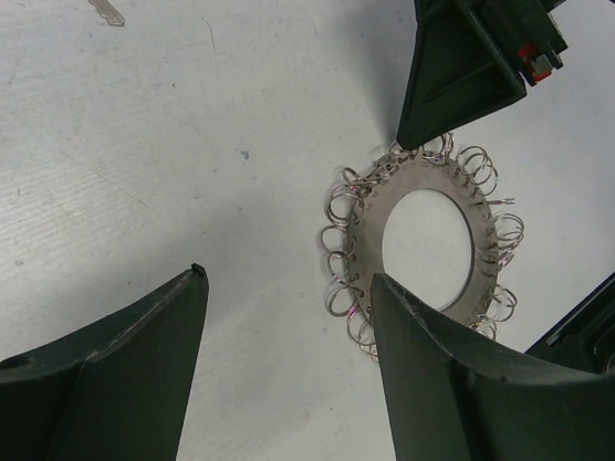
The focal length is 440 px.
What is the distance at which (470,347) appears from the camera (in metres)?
0.084

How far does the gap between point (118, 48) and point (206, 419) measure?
19.8 cm

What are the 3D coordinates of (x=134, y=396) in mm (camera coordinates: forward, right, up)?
(88, -36, -34)

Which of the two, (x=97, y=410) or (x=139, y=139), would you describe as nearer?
(x=97, y=410)

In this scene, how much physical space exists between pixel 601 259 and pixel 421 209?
21.6 cm

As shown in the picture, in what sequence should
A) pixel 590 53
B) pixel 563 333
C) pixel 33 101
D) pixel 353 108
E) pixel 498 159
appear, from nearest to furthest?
1. pixel 33 101
2. pixel 353 108
3. pixel 498 159
4. pixel 563 333
5. pixel 590 53

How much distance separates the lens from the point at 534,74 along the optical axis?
215 millimetres

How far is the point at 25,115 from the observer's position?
0.198 m

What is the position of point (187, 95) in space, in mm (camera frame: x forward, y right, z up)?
(233, -65, 73)

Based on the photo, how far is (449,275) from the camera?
31.2cm

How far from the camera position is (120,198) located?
215 millimetres

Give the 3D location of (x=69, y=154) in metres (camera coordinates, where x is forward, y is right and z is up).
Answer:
(0.206, -0.114, 0.037)

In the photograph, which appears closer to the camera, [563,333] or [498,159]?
[498,159]

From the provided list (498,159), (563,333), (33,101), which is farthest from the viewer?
(563,333)

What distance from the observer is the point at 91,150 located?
0.210 meters

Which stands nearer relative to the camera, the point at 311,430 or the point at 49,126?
the point at 49,126

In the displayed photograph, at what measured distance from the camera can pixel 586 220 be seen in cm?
39.1

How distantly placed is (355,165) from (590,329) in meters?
0.275

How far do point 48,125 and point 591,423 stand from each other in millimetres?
230

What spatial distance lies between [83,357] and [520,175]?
1.164 ft

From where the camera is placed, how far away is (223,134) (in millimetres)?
242

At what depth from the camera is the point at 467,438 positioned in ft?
0.202

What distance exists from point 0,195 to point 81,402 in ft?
0.548
